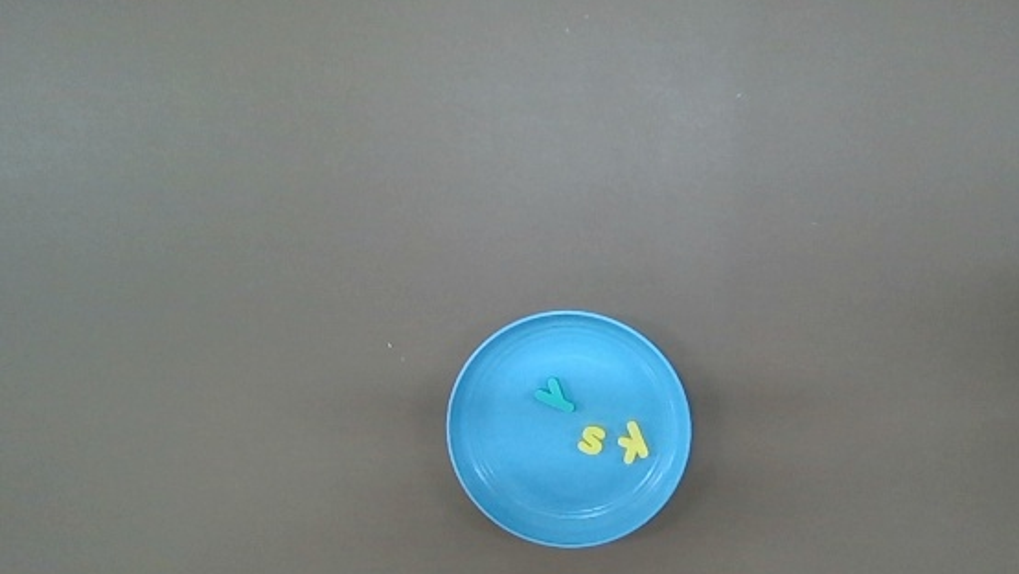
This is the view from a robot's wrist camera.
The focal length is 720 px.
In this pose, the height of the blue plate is 1.9 cm.
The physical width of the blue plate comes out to 19.8 cm.
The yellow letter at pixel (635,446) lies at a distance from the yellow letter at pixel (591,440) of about 3.7 cm.
